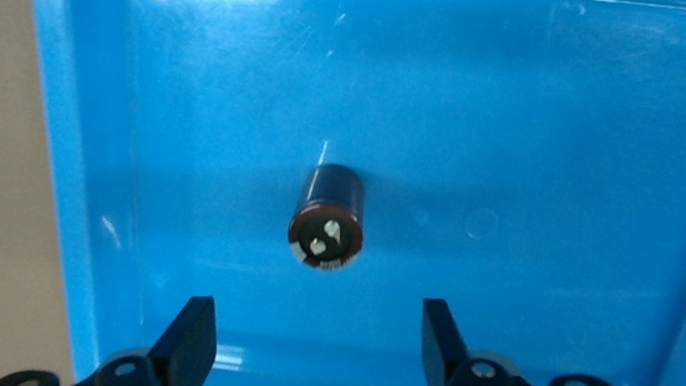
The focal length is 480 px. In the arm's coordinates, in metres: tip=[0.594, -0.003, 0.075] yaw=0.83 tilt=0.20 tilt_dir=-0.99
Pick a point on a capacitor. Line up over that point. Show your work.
Capacitor: at (328, 219)
Where the gripper would land: (334, 232)
Error right in the image ~ 0.003 m
Error up in the image ~ 0.028 m
Image right, in the arm's axes = (cos(yaw), sin(yaw)) = (cos(0.83), sin(0.83)) = (0.675, 0.738)
Image up, in the arm's axes = (-sin(yaw), cos(yaw)) = (-0.738, 0.675)
Move = error right * image right + error up * image up = 0.003 * (0.675, 0.738) + 0.028 * (-0.738, 0.675) = (-0.019, 0.021) m
Target = tip + move = (0.594, -0.003) + (-0.019, 0.021) = (0.575, 0.018) m
Length of the move = sqrt((-0.019)**2 + 0.021**2) = 0.028 m
Lined up already (within 0.02 m)? 0.028 >= 0.02, so no
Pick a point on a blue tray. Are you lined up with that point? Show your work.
Blue tray: at (543, 36)
Where the gripper would land: (334, 232)
Error right in the image ~ 0.094 m
Error up in the image ~ 0.094 m
Image right, in the arm's axes = (cos(yaw), sin(yaw)) = (cos(0.83), sin(0.83)) = (0.675, 0.738)
Image up, in the arm's axes = (-sin(yaw), cos(yaw)) = (-0.738, 0.675)
Move = error right * image right + error up * image up = 0.094 * (0.675, 0.738) + 0.094 * (-0.738, 0.675) = (-0.006, 0.133) m
Target = tip + move = (0.594, -0.003) + (-0.006, 0.133) = (0.588, 0.130) m
Length of the move = sqrt((-0.006)**2 + 0.133**2) = 0.133 m
Lined up (within 0.02 m)? 0.133 >= 0.02, so no
